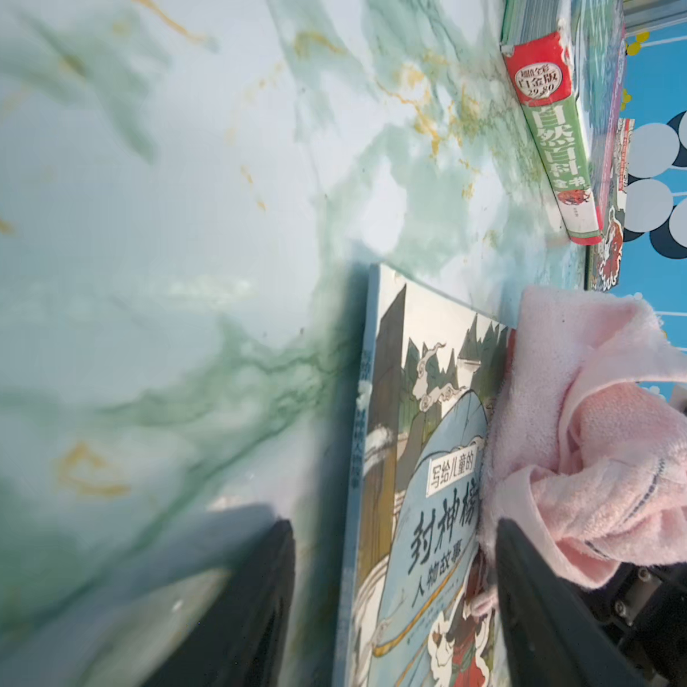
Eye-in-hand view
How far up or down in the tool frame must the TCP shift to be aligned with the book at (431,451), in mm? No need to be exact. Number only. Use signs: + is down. 21
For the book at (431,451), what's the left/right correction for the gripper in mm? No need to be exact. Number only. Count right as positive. 17
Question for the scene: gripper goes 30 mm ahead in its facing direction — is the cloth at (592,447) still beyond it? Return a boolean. true
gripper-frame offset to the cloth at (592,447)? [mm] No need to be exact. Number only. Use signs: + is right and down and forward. (95, 41, 73)
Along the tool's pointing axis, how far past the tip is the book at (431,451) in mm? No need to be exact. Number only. 50
